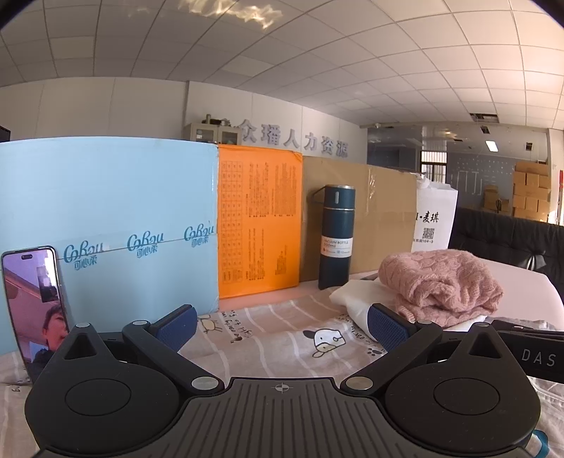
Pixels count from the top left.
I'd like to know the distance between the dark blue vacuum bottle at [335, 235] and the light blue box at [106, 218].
Best guess: 40.9 cm.
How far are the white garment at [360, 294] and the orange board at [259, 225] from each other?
Around 22.8 cm, point to point.
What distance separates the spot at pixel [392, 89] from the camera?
338.9 cm from the camera.
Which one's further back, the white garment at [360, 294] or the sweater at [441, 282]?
The white garment lies farther out.
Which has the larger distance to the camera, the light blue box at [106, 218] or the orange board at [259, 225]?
The orange board is the farther one.
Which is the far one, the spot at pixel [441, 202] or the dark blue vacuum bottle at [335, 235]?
The spot at pixel [441, 202] is deeper.
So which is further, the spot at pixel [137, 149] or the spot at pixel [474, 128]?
Probably the spot at pixel [474, 128].
